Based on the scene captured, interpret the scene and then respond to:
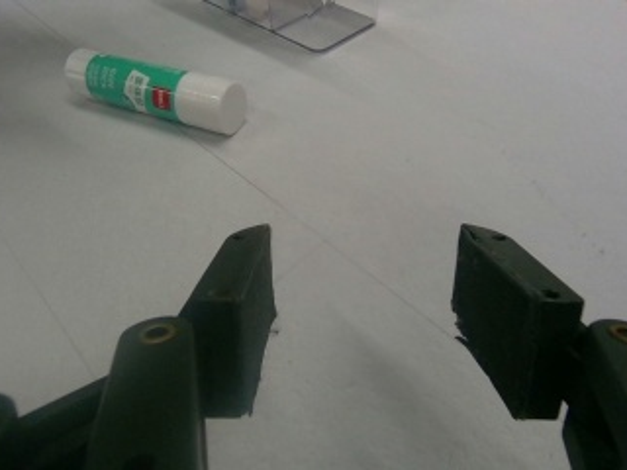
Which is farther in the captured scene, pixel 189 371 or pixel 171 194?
pixel 171 194

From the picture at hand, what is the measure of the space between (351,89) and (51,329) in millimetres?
183

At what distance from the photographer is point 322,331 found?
0.483ft

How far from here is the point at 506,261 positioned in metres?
0.08

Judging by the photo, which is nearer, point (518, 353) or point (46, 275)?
point (518, 353)

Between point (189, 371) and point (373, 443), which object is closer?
point (189, 371)

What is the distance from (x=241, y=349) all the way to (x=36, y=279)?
0.437 feet

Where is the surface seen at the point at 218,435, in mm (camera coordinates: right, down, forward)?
(-28, 60, 128)

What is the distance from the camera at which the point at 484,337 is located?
0.09 meters

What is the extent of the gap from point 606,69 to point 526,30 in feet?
0.19

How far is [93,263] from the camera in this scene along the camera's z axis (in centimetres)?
17.1

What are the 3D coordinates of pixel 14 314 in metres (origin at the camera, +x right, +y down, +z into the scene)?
(-0.109, 0.029, 0.158)

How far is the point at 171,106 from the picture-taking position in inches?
8.27

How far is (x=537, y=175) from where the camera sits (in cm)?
19.0

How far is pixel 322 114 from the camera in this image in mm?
224

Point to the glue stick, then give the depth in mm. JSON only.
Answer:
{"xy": [153, 93], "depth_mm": 209}

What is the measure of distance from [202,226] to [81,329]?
5.9cm

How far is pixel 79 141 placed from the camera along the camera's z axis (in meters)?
0.22
